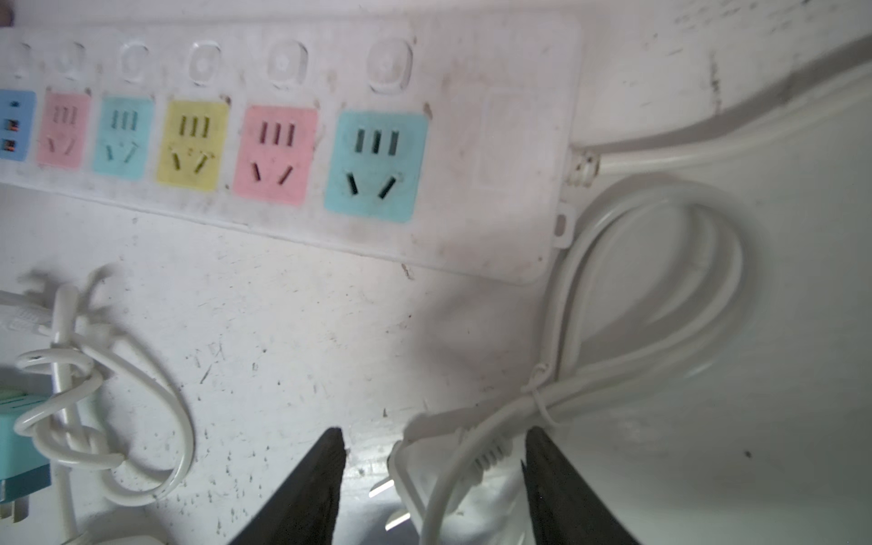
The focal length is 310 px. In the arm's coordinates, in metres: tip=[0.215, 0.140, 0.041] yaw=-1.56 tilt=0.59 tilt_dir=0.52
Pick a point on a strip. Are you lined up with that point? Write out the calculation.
Strip: pixel (330, 226)
Spot straight below the gripper: (455, 403)
Error right in the image ≈ -0.038 m
Error up in the image ≈ 0.065 m
Image right, in the arm's axes = (cos(yaw), sin(yaw)) = (cos(-1.56), sin(-1.56)) = (0.011, -1.000)
Image up, in the arm's axes = (-sin(yaw), cos(yaw)) = (1.000, 0.011)
Move = error right × image right + error up × image up = -0.038 × (0.011, -1.000) + 0.065 × (1.000, 0.011) = (0.065, 0.039) m
New position = tip + move = (0.215, 0.140) + (0.065, 0.039) = (0.280, 0.179) m
Distance to move = √(0.065² + 0.039²) = 0.076 m
Lined up (within 0.02 m)? 0.076 ≥ 0.02, so no
